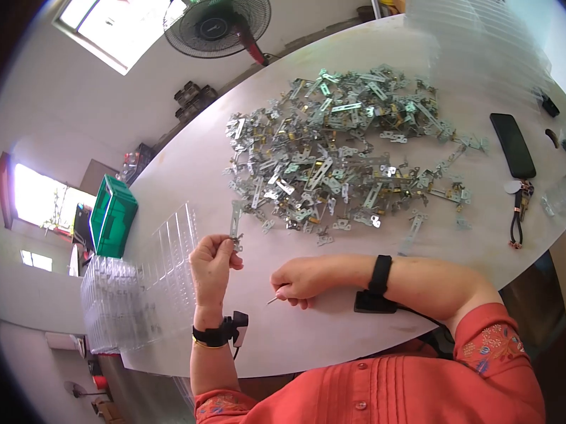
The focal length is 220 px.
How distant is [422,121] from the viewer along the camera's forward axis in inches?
14.17

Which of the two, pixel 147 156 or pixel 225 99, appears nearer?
pixel 225 99

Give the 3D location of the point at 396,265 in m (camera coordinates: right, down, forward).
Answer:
(0.158, 0.076, 0.269)

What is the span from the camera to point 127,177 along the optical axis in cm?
238.9

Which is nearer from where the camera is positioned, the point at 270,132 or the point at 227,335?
the point at 227,335

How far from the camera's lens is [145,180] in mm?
842

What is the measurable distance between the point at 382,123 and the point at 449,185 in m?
0.19

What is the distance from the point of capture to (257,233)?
485 millimetres

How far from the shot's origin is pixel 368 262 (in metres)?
0.29

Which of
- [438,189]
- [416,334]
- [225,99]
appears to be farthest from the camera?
[225,99]

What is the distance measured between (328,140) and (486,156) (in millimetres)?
351

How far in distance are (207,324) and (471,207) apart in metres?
0.49

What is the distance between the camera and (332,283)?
0.30 meters

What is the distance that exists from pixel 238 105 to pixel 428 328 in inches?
31.07

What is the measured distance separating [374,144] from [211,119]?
60.1 centimetres

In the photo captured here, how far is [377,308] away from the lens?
0.30 m

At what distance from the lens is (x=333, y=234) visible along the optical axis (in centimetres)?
40.2

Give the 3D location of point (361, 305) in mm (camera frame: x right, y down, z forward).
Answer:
(122, 150, 309)

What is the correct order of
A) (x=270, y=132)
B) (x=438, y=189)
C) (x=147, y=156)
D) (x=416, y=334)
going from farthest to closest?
(x=147, y=156)
(x=270, y=132)
(x=438, y=189)
(x=416, y=334)

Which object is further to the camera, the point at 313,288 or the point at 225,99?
the point at 225,99

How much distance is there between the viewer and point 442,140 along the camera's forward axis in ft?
1.11

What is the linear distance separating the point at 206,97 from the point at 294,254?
2506 mm

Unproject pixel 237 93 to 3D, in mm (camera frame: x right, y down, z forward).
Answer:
(-174, -430, 697)
